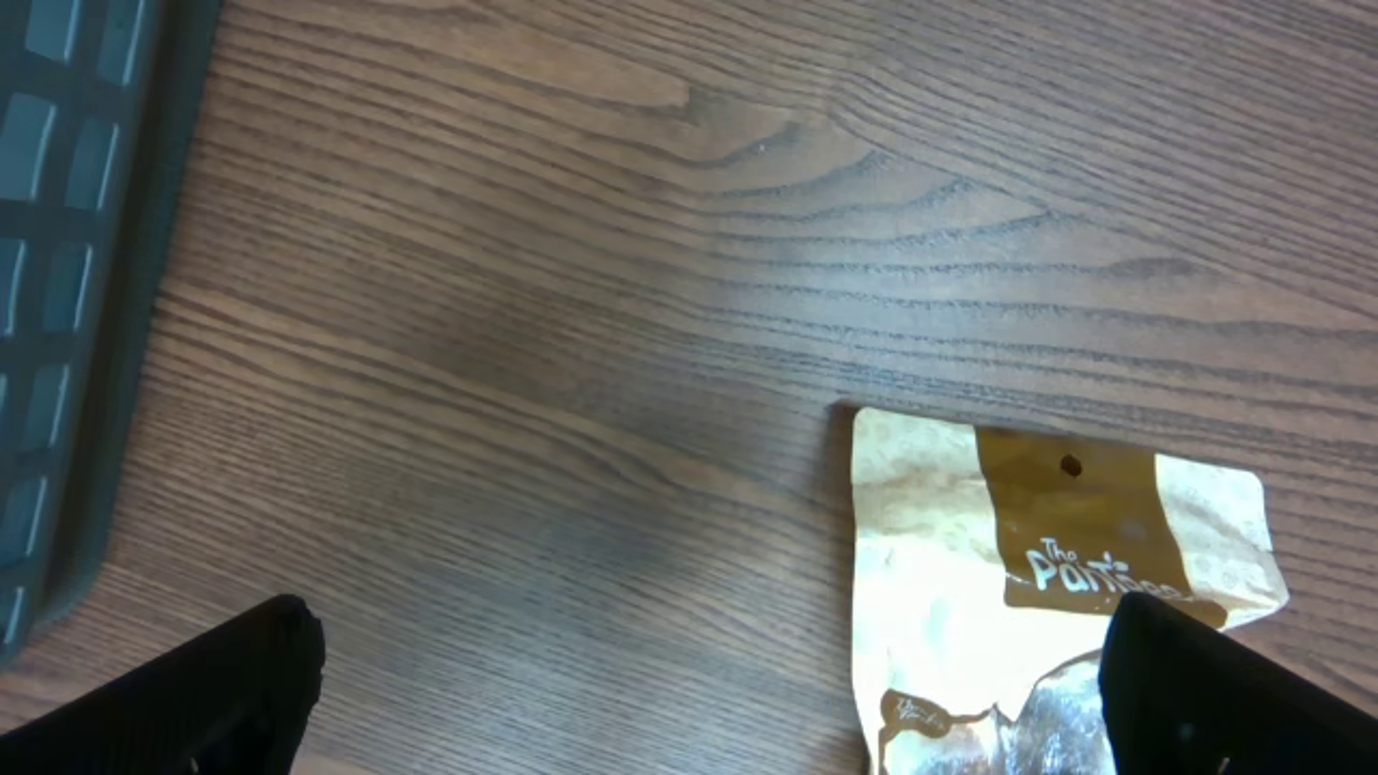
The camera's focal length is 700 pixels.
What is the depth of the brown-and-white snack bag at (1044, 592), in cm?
24.7
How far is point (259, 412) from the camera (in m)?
0.258
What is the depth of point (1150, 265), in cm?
24.8
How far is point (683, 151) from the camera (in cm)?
24.5
